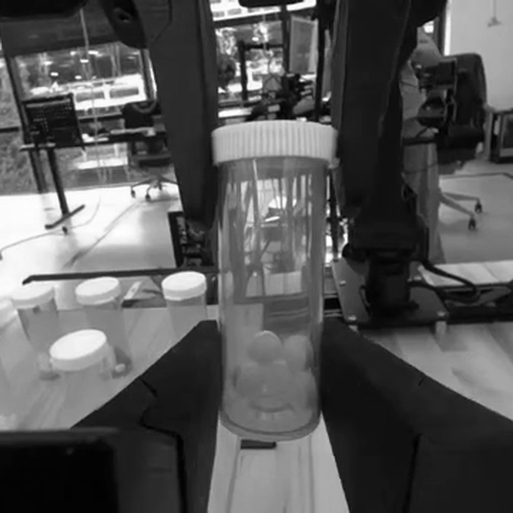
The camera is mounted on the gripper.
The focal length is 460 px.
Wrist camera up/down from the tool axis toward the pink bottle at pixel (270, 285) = up
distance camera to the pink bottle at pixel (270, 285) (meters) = 0.09
